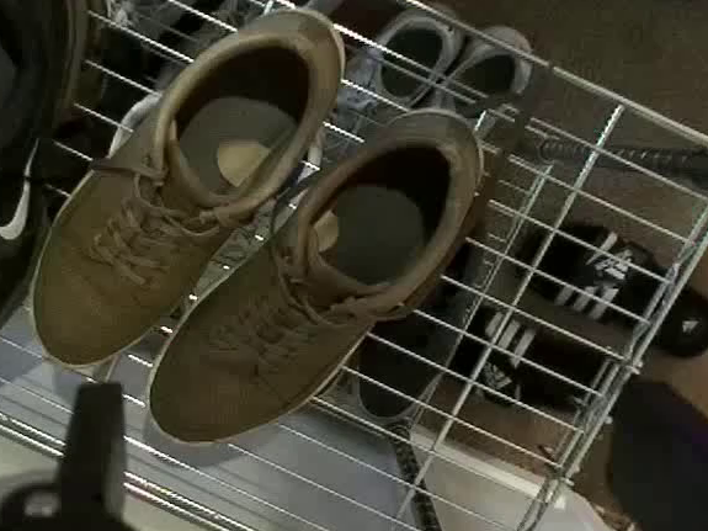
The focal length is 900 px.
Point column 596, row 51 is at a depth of 116 cm.
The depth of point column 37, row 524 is 10 cm.
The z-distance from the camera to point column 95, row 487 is 12 cm.
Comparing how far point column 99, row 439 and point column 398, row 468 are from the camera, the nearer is point column 99, row 439.
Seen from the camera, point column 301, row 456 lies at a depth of 92 cm.
